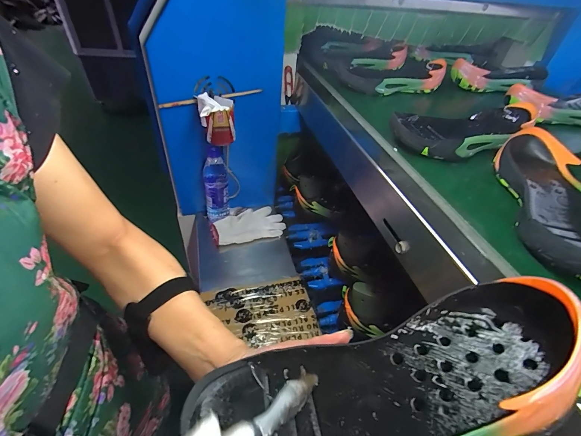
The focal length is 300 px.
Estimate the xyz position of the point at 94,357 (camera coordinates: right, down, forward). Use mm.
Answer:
(-210, 150, 318)

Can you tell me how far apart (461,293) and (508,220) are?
0.202m

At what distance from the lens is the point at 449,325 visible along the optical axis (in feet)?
0.729

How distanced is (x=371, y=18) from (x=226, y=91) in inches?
14.76

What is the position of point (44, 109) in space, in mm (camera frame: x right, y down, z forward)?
(-199, -88, 240)

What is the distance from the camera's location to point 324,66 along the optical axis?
2.371ft

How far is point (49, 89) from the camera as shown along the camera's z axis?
0.246 metres

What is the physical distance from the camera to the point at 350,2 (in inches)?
25.32

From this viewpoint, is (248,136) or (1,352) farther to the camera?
(248,136)

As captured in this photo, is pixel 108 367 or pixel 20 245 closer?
pixel 20 245

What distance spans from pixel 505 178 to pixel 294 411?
40.9cm

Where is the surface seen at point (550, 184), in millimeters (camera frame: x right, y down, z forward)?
(348, -44, 396)

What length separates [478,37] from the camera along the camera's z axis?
0.771 m

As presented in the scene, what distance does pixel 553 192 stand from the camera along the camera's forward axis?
1.271 ft

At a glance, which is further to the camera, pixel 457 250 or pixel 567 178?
pixel 567 178

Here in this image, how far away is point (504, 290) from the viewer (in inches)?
8.15

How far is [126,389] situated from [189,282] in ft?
0.487

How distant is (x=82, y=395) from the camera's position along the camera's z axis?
289 millimetres

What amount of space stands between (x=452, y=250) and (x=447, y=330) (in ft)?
0.387

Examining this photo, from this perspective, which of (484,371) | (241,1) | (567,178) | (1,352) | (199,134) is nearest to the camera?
(1,352)

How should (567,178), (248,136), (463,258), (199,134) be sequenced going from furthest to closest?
(248,136) > (199,134) > (567,178) > (463,258)

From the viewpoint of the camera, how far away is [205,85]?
667 mm

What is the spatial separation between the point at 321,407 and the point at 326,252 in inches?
24.34
